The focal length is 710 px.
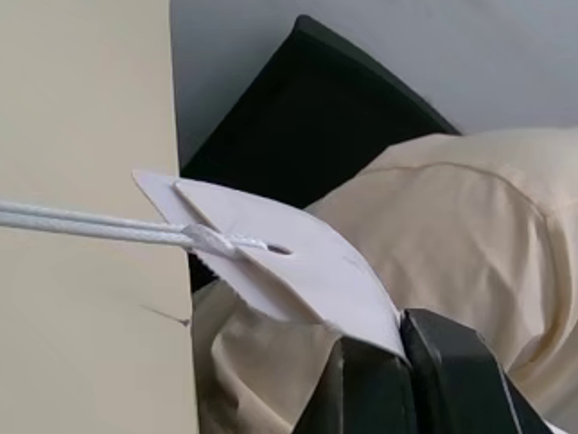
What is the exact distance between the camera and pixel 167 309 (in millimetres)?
420

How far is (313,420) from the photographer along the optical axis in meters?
0.071

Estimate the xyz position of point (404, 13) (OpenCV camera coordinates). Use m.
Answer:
(0.125, -0.217, 0.775)

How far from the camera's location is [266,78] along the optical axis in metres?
0.722

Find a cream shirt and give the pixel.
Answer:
(505, 277)

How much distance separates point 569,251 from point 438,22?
0.437 meters

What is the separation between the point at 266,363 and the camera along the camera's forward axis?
406 mm

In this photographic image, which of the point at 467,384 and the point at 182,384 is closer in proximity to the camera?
the point at 467,384

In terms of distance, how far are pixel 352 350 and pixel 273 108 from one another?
673mm

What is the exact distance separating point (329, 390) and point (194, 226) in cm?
2.5

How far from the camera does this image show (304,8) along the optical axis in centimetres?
75.8

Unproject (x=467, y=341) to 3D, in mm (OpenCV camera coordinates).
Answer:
(20, 14, 79)

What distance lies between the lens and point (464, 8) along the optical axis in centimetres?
77.6

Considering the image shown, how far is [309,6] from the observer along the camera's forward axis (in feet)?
2.488

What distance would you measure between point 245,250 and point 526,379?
424 millimetres

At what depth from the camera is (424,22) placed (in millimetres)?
783
